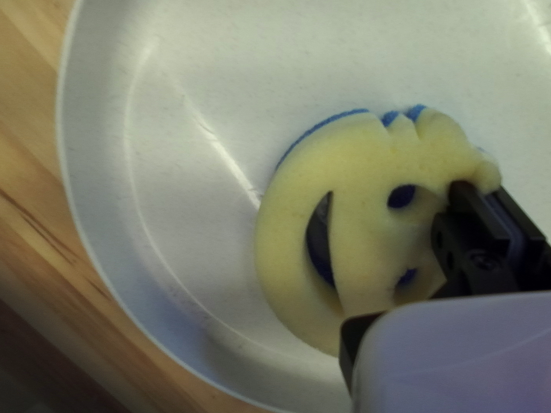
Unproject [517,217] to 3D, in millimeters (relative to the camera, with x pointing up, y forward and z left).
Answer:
(-3, 120, -75)

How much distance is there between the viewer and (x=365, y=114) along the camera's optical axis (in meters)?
0.149

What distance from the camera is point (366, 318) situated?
0.101 m

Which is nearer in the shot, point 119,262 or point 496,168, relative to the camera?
point 496,168

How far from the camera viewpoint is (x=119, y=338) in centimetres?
22.4

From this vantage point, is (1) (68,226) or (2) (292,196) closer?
(2) (292,196)

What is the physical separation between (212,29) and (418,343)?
14.6 centimetres

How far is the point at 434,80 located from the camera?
0.554 ft

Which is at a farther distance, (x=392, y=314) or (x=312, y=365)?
(x=312, y=365)

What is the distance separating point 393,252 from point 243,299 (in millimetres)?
87

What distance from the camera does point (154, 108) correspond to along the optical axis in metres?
0.179

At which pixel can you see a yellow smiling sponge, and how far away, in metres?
[361, 229], 0.156 metres

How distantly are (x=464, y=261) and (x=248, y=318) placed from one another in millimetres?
130

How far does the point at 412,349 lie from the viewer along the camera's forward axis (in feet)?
0.221

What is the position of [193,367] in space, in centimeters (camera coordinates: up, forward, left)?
(-7.8, 20.0, 3.9)

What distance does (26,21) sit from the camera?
6.85 inches

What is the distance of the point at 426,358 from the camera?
0.066 metres

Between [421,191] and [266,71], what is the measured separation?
0.264 ft
